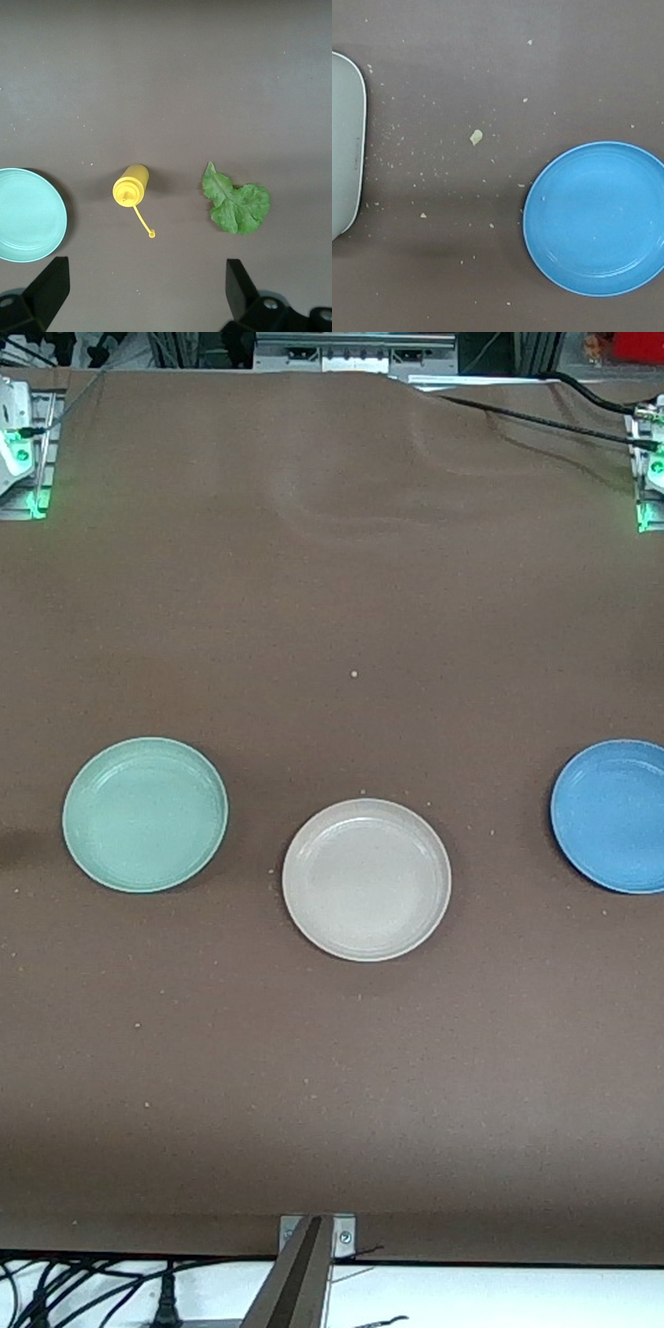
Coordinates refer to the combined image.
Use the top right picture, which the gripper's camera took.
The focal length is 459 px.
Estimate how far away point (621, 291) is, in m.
0.580
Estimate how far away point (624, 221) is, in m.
0.580
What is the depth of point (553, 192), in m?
0.576
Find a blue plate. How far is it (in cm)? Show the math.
Location: (603, 218)
Opposite edges: (603, 142), (603, 297)
Span in pixels = 297 - 142 = 155 px
Actual span ≈ 19.7 cm
Depth = focal length × actual span / span in pixels = 459 × 19.7 / 155 = 58.3 cm
